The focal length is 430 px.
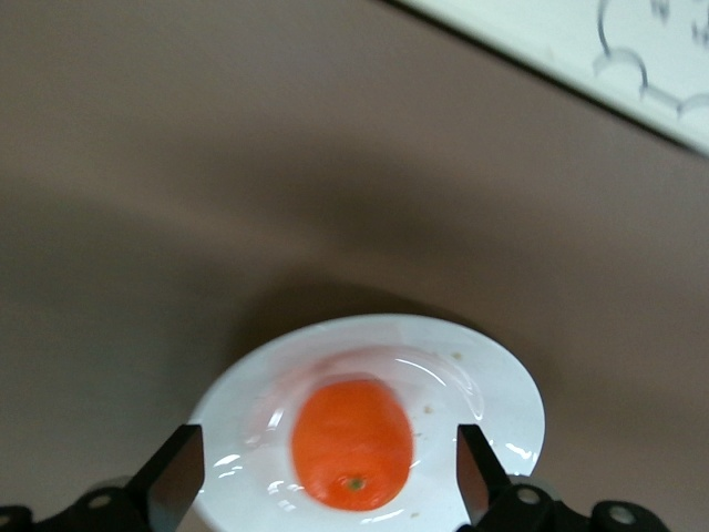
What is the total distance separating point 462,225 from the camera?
9.58 inches

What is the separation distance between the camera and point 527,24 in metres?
0.20

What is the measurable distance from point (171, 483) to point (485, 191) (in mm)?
198

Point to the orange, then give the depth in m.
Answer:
[352, 444], 0.243 m

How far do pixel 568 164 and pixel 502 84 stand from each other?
0.06m

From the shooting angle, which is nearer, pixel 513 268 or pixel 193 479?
pixel 193 479

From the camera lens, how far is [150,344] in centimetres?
25.6

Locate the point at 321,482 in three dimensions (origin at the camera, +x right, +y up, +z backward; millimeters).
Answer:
(-21, -122, -246)

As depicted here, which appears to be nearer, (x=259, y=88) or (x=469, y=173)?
(x=259, y=88)

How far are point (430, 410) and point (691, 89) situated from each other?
0.775 ft

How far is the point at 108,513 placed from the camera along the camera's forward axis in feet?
0.32

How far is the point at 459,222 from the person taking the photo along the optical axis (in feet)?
0.80

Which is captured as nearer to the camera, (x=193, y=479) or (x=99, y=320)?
(x=193, y=479)

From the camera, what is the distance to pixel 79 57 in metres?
0.18

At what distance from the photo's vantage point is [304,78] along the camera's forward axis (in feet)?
0.66

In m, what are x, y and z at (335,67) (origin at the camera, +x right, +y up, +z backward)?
(-0.011, 0.095, -0.199)

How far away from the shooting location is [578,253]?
260 millimetres

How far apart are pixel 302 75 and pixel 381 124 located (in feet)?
0.14

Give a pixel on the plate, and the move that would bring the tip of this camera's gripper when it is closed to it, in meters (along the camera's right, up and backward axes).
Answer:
(499, 388), offset (0.101, -0.013, -0.109)
